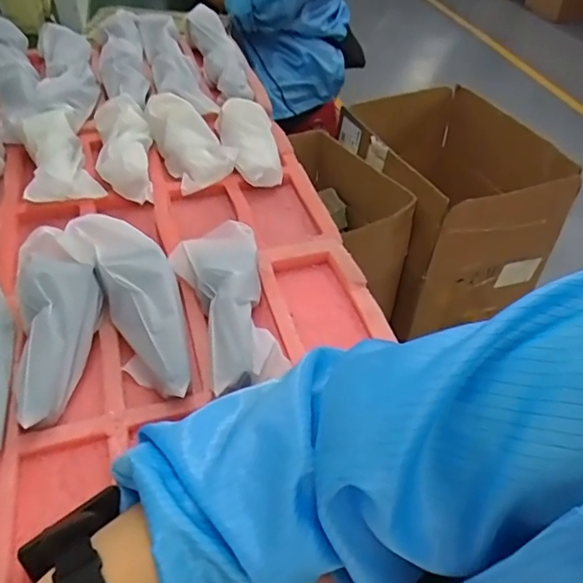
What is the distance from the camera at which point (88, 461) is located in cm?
42.1

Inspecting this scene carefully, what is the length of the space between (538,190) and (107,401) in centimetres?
102.2

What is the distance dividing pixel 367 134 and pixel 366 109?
0.283 m

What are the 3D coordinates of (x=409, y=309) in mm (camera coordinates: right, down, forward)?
(283, 43, 1279)

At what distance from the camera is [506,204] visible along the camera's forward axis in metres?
1.125

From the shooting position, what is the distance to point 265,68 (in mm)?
1288

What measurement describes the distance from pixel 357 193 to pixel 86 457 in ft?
3.265

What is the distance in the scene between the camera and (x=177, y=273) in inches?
21.21

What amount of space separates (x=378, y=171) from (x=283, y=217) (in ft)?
2.090

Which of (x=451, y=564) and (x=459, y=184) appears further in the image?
(x=459, y=184)

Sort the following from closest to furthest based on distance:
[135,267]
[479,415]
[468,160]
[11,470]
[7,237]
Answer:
[479,415] → [11,470] → [135,267] → [7,237] → [468,160]

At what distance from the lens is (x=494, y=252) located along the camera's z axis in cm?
124.6

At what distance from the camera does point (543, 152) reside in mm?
1278

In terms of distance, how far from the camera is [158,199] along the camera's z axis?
0.652m

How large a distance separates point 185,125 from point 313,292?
1.041ft

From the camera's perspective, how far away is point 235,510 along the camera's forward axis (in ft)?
0.997

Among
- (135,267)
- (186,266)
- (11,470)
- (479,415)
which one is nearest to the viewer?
(479,415)

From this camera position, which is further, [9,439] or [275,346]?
[275,346]

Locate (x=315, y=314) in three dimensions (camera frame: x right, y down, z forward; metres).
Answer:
(0.024, 0.023, 0.535)

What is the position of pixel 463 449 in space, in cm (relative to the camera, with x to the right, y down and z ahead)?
(8.0, 7.3, 24.7)

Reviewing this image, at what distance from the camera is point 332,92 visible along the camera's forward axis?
4.588 feet

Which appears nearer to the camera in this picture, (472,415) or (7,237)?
(472,415)

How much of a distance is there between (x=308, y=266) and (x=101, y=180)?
11.77 inches
